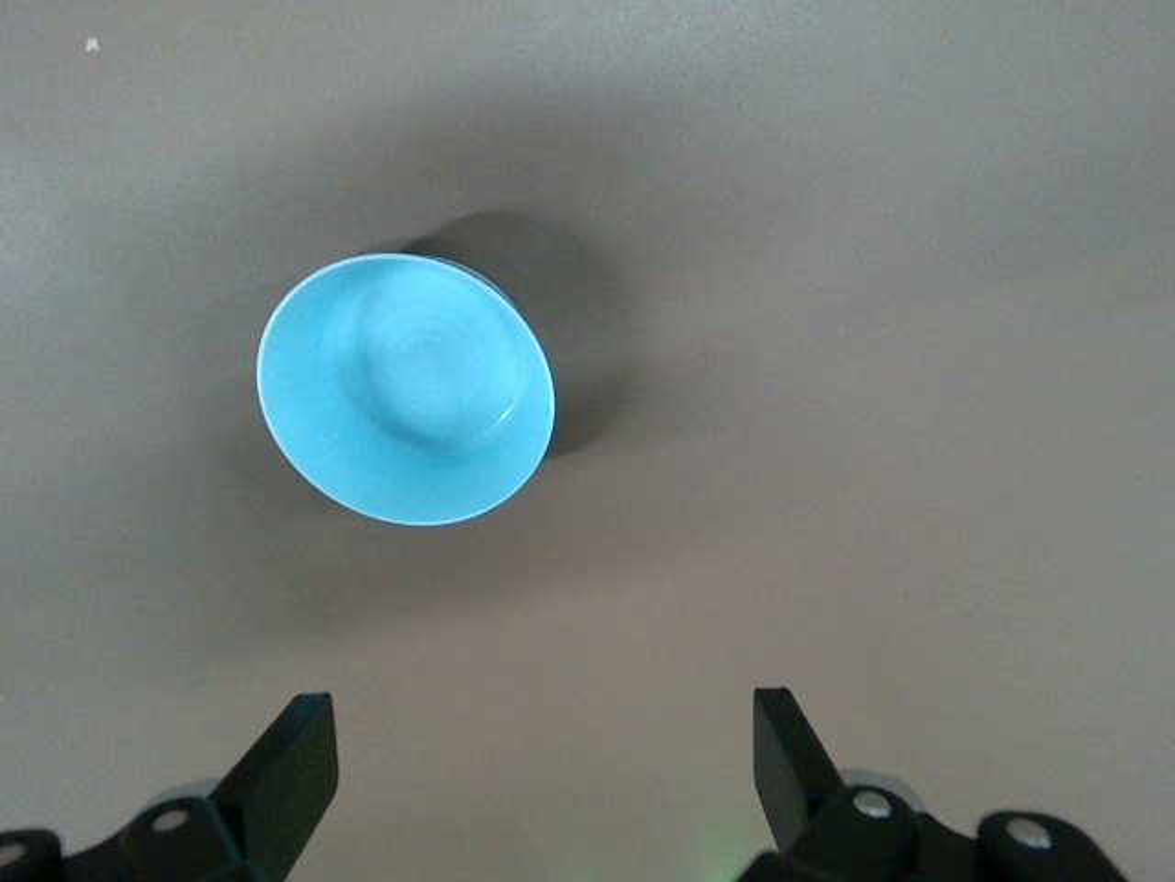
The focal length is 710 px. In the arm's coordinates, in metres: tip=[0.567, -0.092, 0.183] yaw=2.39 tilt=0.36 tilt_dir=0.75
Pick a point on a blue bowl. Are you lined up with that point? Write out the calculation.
Blue bowl: pixel (402, 392)
Where the gripper would land: (574, 385)
Offset right in the picture: about -0.081 m
Offset up in the picture: about -0.004 m
Picture right, in the arm's axes = (cos(yaw), sin(yaw)) = (cos(2.39), sin(2.39)) = (-0.731, 0.683)
Picture up, in the arm's axes = (-sin(yaw), cos(yaw)) = (-0.683, -0.731)
Move = offset right * picture right + offset up * picture up = -0.081 * (-0.731, 0.683) + (-0.004) * (-0.683, -0.731) = (0.062, -0.052) m
Goal = tip + move = (0.567, -0.092) + (0.062, -0.052) = (0.629, -0.144) m
Distance to move = sqrt(0.062^2 + (-0.052)^2) = 0.081 m
Lined up (within 0.02 m)? 0.081 >= 0.02, so no
